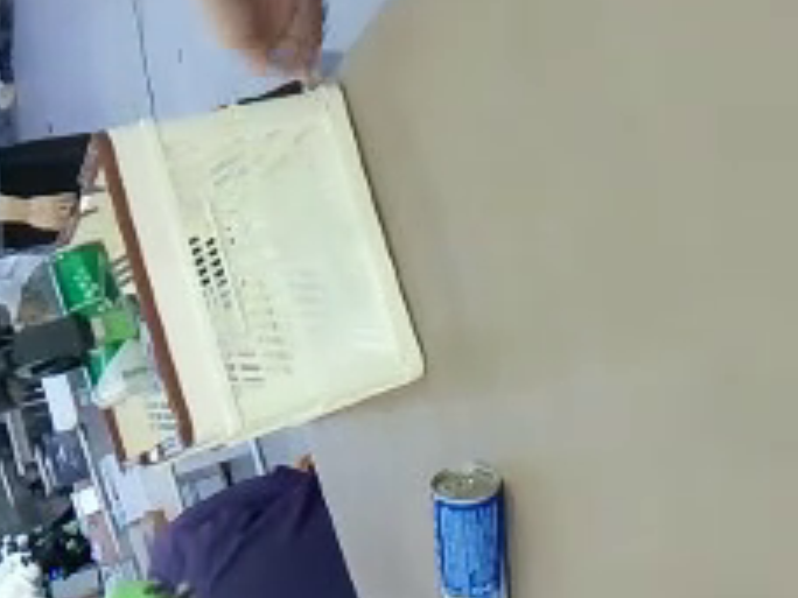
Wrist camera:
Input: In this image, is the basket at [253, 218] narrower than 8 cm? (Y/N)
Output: N
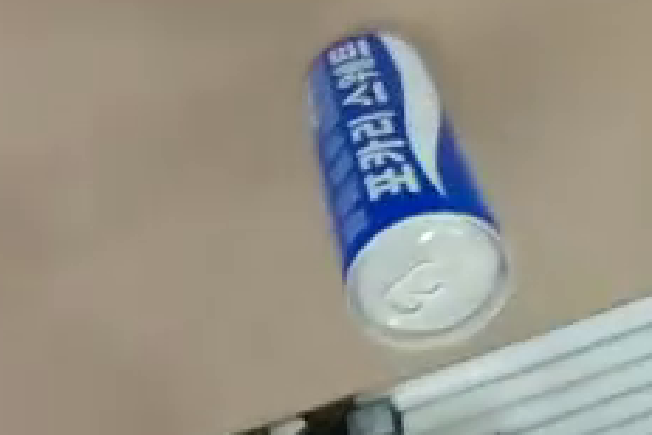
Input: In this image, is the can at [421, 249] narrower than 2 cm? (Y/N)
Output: N
